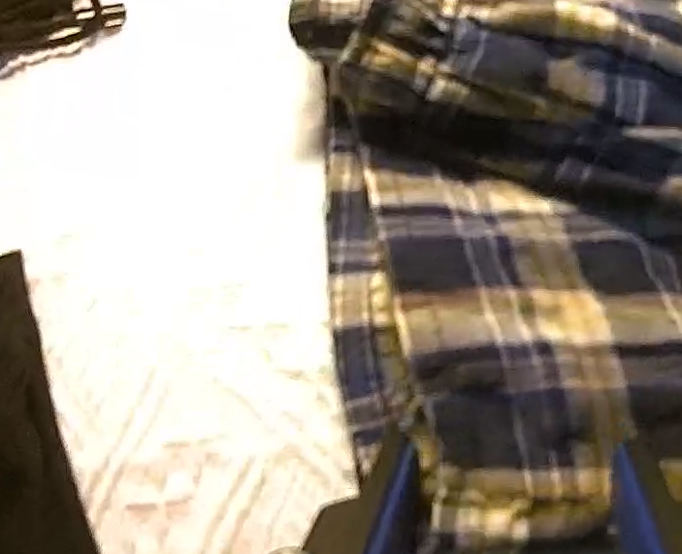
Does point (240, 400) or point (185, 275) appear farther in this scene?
point (185, 275)

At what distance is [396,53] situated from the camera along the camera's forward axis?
15.4 centimetres

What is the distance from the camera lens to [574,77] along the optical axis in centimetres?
14.8

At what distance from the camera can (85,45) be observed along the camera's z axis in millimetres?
227

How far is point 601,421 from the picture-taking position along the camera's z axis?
116mm

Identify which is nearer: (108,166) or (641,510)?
(641,510)

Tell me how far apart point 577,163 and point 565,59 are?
1.18 inches

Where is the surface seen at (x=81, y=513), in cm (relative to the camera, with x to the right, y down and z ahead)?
(-6.4, 5.2, 12.3)

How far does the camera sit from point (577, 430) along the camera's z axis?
11.7 centimetres

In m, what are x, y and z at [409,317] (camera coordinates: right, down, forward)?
(0.015, 0.009, 0.131)

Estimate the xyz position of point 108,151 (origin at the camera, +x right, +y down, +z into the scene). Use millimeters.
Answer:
(-81, -42, 190)

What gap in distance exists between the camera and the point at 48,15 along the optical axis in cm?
22.6

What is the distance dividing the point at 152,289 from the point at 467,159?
0.094 meters

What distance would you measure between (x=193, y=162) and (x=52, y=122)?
0.068 metres

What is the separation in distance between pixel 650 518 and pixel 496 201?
0.096 meters

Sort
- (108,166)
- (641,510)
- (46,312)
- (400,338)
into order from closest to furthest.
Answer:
1. (641,510)
2. (400,338)
3. (46,312)
4. (108,166)

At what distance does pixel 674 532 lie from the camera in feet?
0.250

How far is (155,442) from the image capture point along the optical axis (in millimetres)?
136

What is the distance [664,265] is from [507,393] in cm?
6.0

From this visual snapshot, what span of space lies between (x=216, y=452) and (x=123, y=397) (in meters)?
0.029

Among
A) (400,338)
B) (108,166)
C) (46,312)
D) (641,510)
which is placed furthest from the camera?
(108,166)

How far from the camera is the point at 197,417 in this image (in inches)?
5.50
